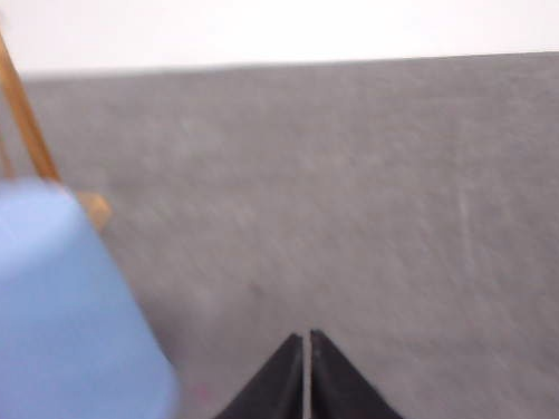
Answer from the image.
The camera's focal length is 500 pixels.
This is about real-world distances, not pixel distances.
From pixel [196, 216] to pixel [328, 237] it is 10.7 centimeters.
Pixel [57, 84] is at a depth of 69.3 centimeters.
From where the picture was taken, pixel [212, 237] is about 37.0 centimeters away.
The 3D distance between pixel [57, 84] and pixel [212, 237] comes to 44.6 centimeters.
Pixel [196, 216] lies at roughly 39.5 centimeters from the camera.
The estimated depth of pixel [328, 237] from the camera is 35.8 centimeters.
